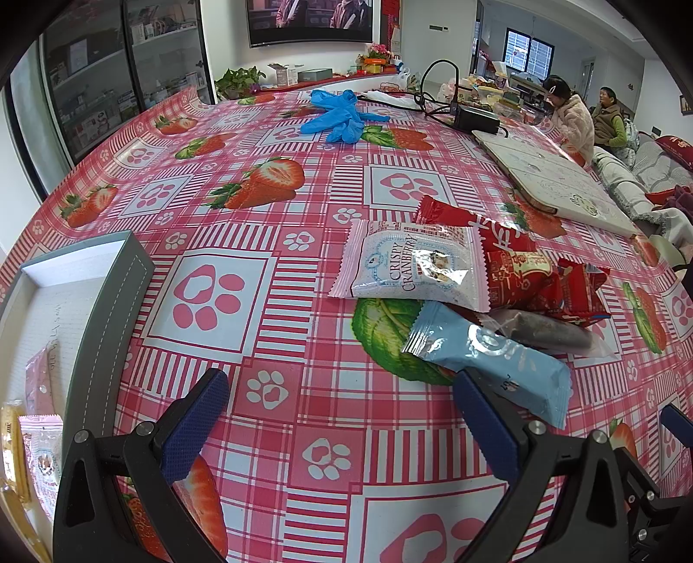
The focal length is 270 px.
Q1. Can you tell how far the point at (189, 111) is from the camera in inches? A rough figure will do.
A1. 15

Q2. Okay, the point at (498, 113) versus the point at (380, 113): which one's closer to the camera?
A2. point at (380, 113)

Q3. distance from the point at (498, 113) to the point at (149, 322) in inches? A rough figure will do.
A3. 52

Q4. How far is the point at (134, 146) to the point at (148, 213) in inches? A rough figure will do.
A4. 9

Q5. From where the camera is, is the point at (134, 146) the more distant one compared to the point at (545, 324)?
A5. Yes

